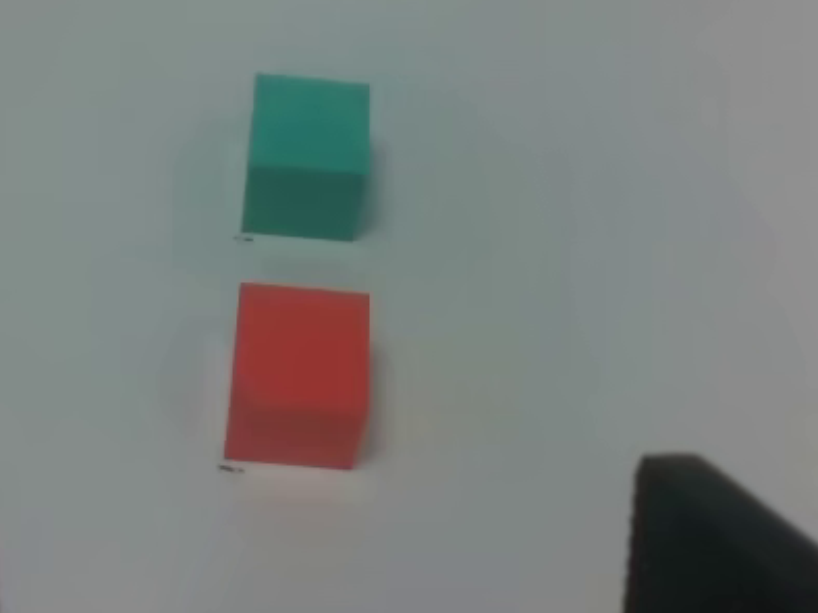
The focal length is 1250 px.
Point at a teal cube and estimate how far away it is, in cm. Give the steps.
Position in the image: (306, 181)
Endpoints: (301, 235), (316, 80)
Size in the image = sqrt((316 - 301)^2 + (235 - 80)^2) = 156 px
Physical size ≈ 5.4 cm
Distance from the camera = focal length * physical size / size in the image = 1250 * 5.4 / 156 = 43.3 cm
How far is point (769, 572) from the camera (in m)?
0.11
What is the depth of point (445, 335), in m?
0.42
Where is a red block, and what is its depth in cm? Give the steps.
Position in the image: (302, 341)
Endpoints: (293, 463), (309, 289)
Size in the image = sqrt((309 - 293)^2 + (463 - 289)^2) = 175 px
Physical size ≈ 5.3 cm
Distance from the camera = focal length * physical size / size in the image = 1250 * 5.3 / 175 = 37.9 cm
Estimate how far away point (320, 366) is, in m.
0.37
